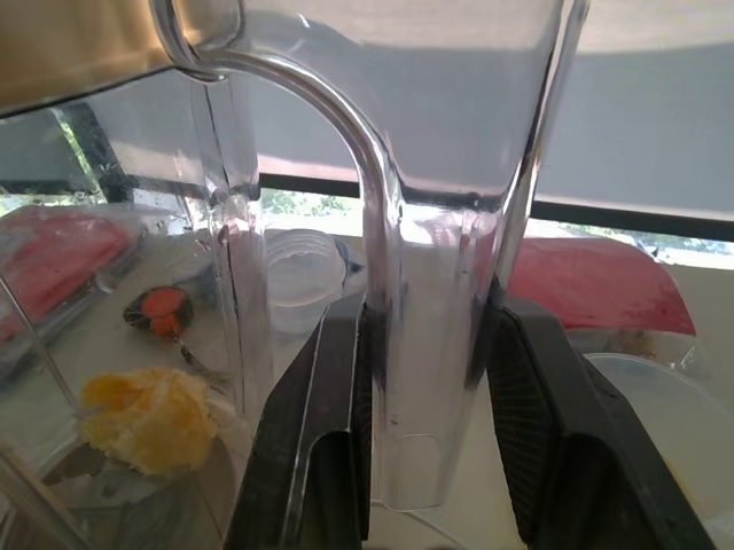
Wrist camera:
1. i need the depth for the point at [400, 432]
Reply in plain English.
The z-distance from the camera to the point at [400, 432] is 98 mm.
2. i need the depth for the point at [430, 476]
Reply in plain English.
The z-distance from the camera to the point at [430, 476] is 109 mm.
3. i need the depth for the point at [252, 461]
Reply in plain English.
The z-distance from the camera to the point at [252, 461] is 58 mm.
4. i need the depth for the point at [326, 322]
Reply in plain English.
The z-distance from the camera to the point at [326, 322] is 77 mm.
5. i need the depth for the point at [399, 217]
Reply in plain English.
The z-distance from the camera to the point at [399, 217] is 75 mm.
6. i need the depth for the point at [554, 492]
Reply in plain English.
The z-distance from the camera to the point at [554, 492] is 63 mm.
